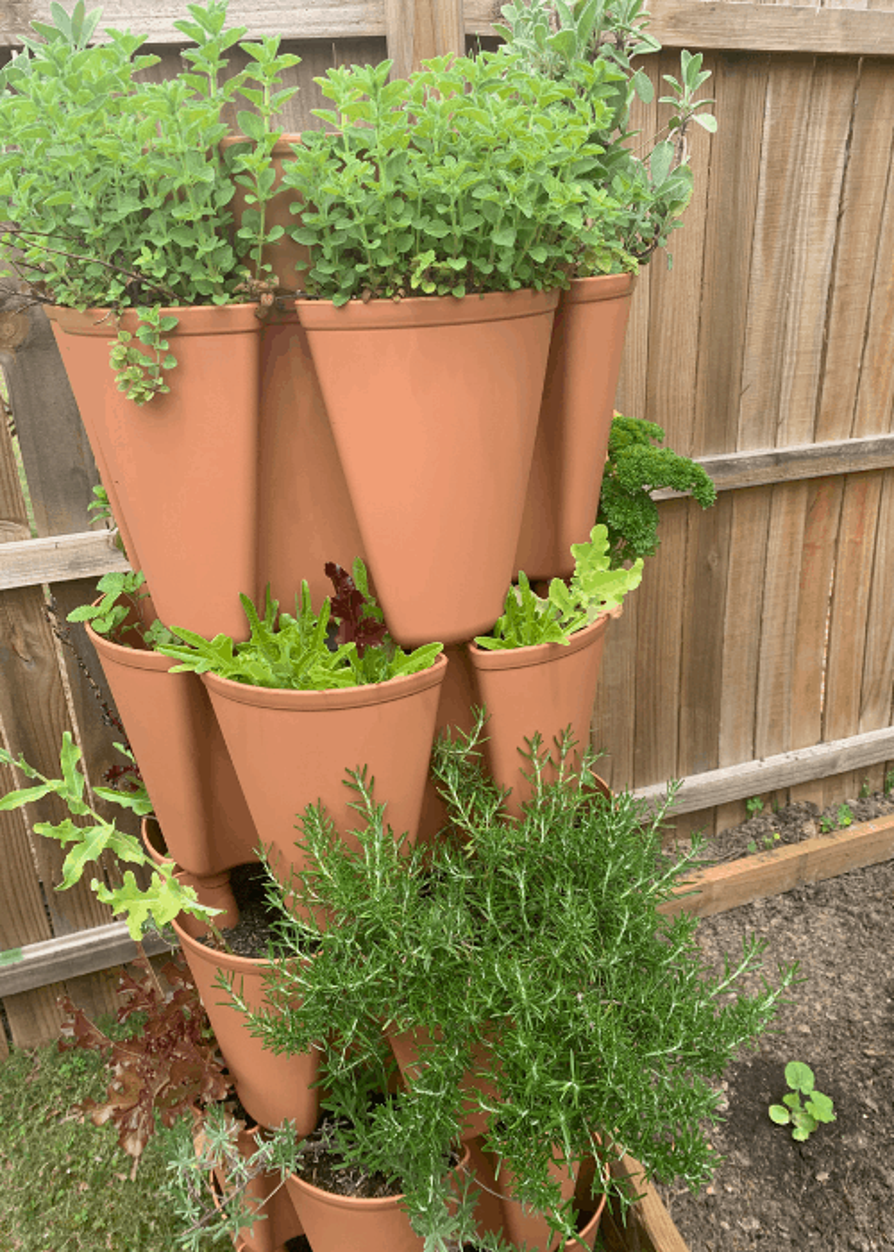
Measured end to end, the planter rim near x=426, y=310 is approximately 183 millimeters.
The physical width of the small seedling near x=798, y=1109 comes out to 100 millimeters.
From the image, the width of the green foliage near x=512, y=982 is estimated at 389 millimeters.
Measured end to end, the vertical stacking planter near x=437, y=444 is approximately 253 millimeters.
